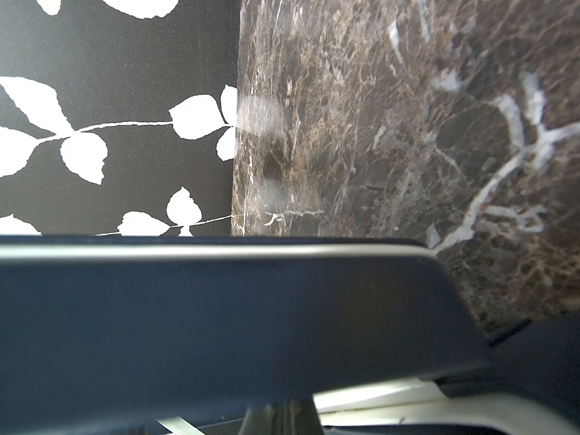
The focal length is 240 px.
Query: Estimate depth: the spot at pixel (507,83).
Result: 105 millimetres.
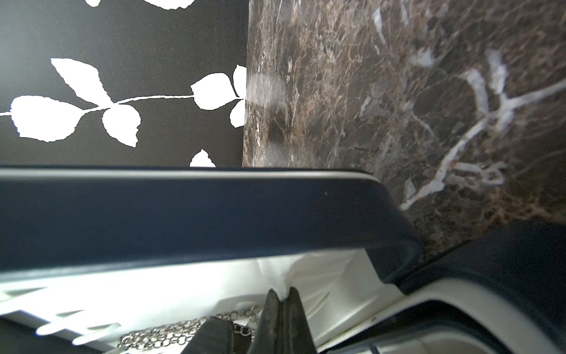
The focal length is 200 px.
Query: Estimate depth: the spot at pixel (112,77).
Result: 350 millimetres.
